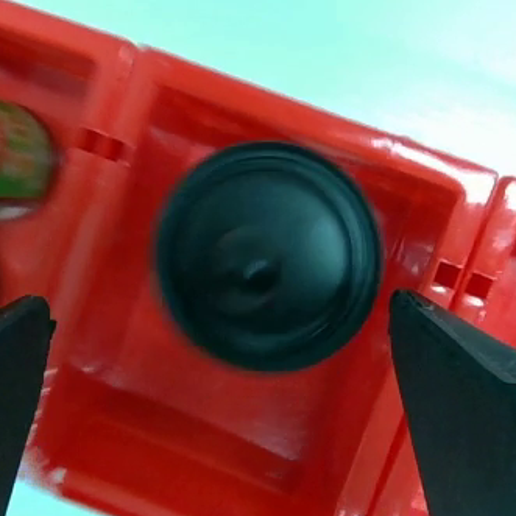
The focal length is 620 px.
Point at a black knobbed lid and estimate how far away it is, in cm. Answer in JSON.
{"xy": [270, 251], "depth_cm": 15.8}
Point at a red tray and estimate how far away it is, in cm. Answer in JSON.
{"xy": [256, 470], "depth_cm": 27.0}
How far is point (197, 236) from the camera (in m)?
0.16
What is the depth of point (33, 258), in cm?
28.3
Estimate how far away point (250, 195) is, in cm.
16.1
